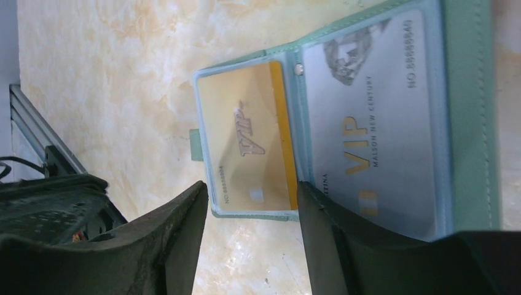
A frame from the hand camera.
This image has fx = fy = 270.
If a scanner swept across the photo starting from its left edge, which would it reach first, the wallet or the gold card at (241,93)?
the gold card
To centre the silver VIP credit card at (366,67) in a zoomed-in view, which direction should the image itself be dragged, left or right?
left
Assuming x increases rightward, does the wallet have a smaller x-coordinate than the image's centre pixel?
no
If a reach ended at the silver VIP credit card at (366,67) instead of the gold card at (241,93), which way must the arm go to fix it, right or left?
left
